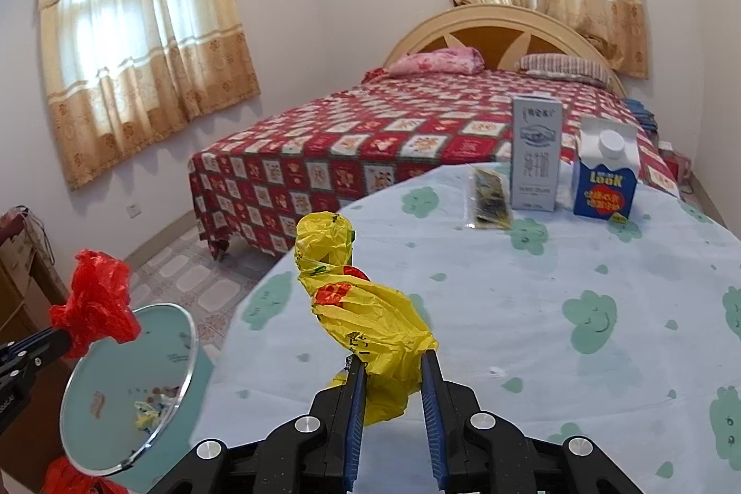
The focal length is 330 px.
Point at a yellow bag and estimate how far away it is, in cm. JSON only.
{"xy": [371, 319], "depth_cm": 13.2}
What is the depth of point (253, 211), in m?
1.094
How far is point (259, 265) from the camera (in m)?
1.469
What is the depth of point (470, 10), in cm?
176.4
